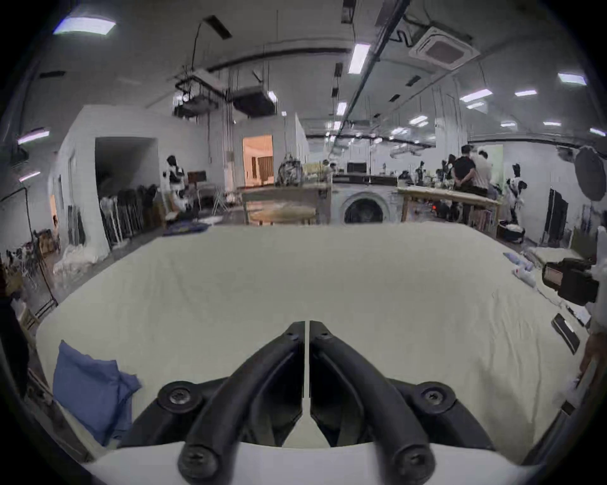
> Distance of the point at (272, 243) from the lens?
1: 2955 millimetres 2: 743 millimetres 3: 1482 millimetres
2
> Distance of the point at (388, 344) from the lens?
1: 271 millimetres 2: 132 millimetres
1
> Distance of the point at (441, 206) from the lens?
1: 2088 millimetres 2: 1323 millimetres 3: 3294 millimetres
3
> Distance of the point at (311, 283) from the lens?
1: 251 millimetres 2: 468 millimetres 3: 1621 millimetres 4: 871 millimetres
2
